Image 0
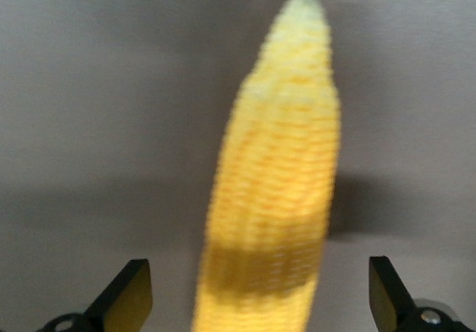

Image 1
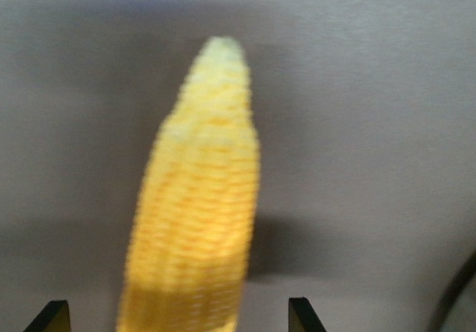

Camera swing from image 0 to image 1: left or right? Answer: right
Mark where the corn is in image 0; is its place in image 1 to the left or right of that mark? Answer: left
